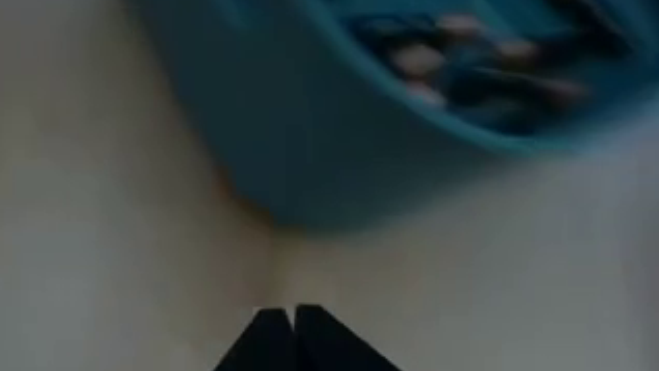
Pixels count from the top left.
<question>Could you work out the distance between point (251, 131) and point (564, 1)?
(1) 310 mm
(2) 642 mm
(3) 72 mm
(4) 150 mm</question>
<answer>4</answer>
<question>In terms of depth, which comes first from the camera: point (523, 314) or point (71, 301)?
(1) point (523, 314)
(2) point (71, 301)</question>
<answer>2</answer>
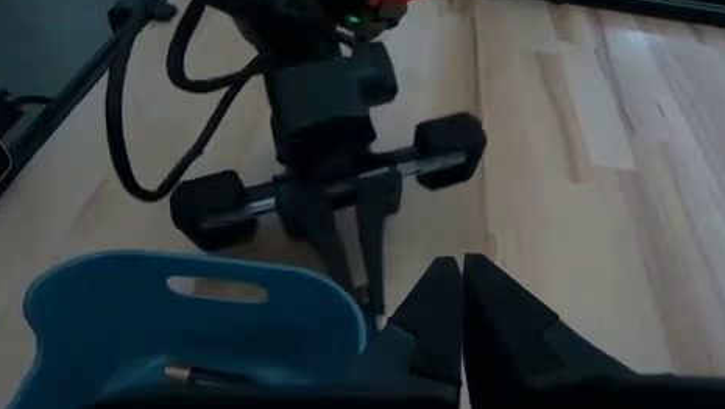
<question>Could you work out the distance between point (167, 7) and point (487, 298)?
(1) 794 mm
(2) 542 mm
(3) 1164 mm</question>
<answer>2</answer>
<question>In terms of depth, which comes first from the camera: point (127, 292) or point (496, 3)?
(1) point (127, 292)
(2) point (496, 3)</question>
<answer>1</answer>
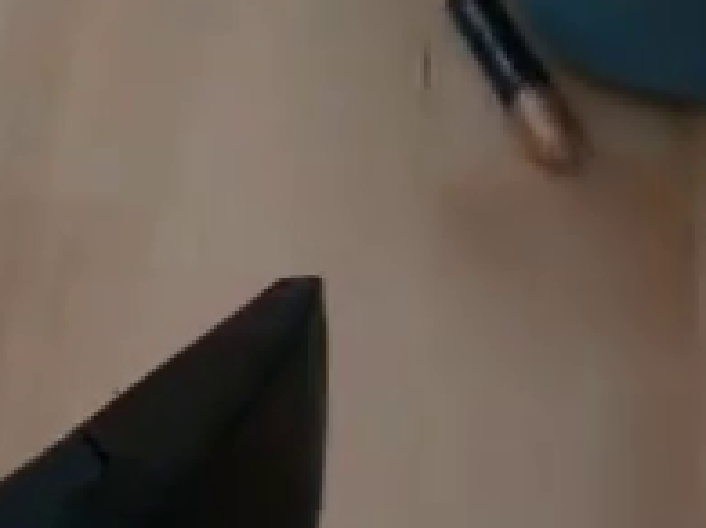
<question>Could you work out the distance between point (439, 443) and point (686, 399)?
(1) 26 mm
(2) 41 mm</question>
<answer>2</answer>
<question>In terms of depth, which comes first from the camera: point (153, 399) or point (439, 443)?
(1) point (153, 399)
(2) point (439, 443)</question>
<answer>1</answer>
